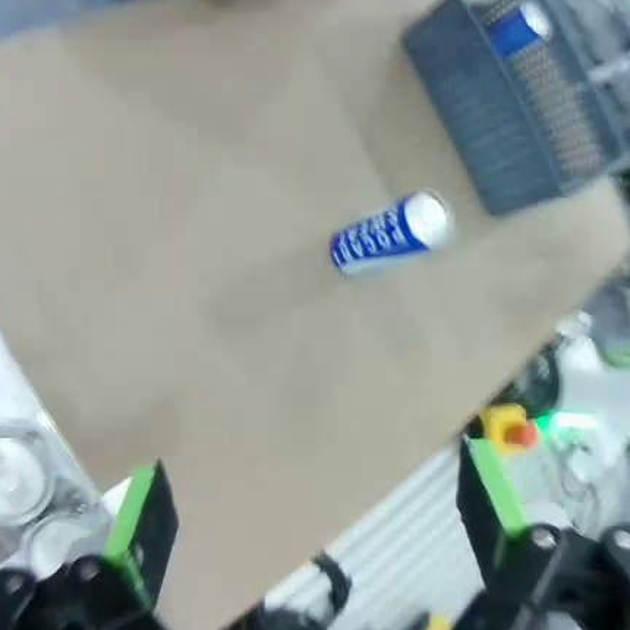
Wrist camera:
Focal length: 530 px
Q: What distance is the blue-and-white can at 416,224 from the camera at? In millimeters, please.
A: About 429mm
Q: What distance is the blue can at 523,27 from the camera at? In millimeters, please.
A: About 570mm
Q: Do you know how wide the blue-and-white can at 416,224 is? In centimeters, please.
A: About 4cm
